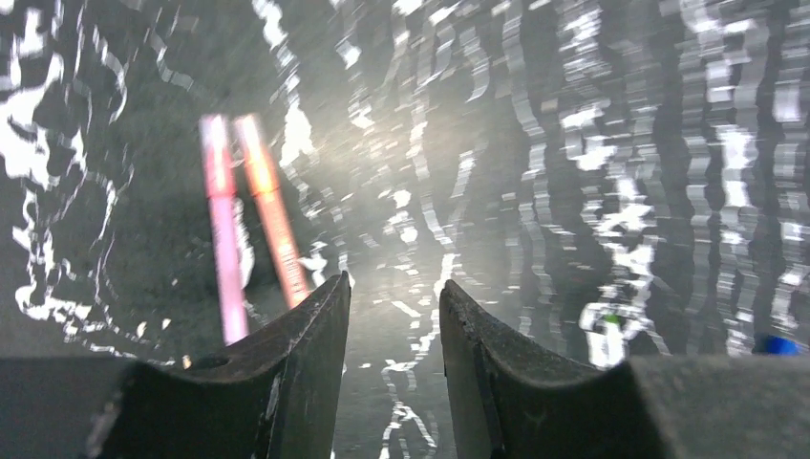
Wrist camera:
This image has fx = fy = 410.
### In image coordinates, is the end effector's position right of the orange pen at (263, 177)?
yes

### Does the pink pen at (221, 185) lie to the right of the claw here?
no

